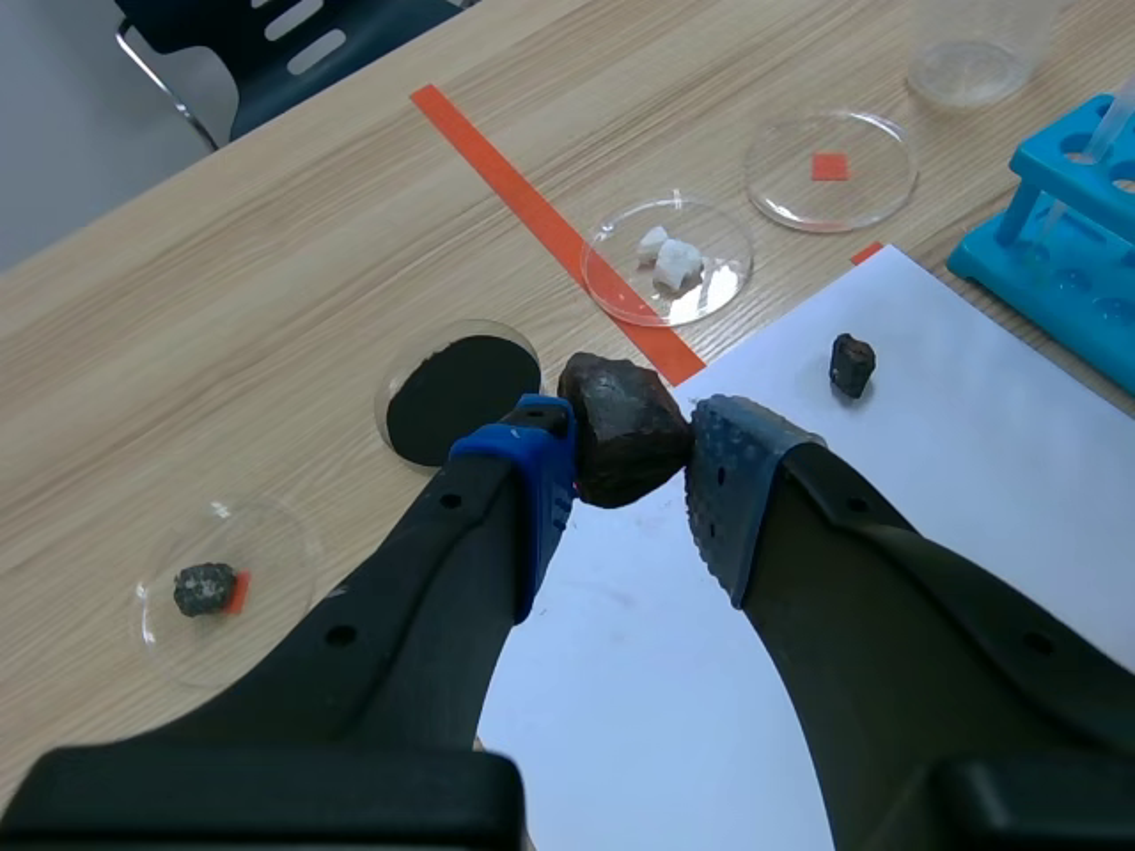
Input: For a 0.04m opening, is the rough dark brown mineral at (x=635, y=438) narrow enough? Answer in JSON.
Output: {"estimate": true}
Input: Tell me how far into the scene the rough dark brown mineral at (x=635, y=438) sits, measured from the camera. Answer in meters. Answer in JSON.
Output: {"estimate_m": 0.137}
